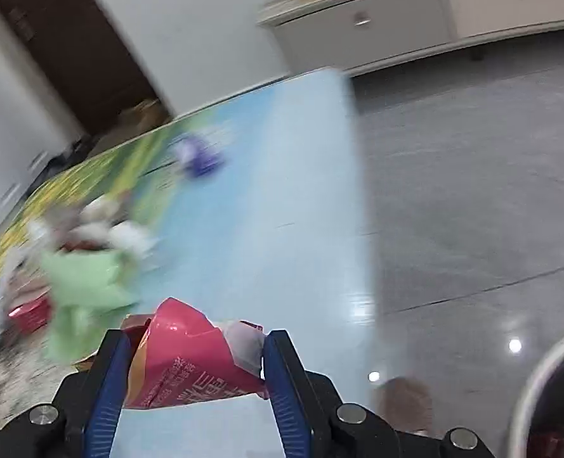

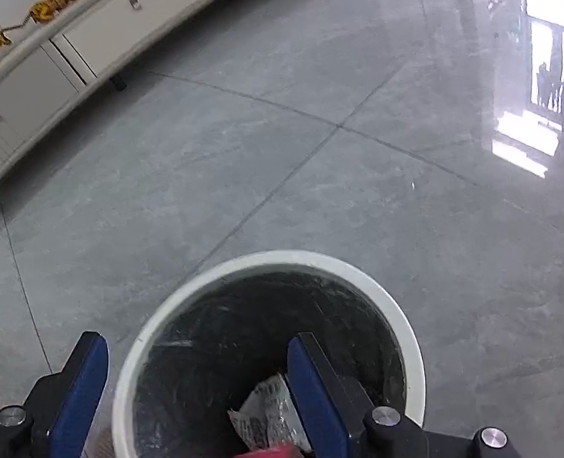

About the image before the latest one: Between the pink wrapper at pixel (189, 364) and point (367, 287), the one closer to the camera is the pink wrapper at pixel (189, 364).
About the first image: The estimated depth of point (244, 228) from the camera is thirty centimetres.
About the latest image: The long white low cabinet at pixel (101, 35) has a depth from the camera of one hundred fourteen centimetres.
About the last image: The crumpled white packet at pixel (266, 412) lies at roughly thirty-nine centimetres from the camera.
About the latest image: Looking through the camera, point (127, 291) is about seventy-four centimetres away.
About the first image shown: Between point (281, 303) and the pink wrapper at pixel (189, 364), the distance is thirteen centimetres.
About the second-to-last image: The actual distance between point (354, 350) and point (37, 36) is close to two hundred seventy centimetres.
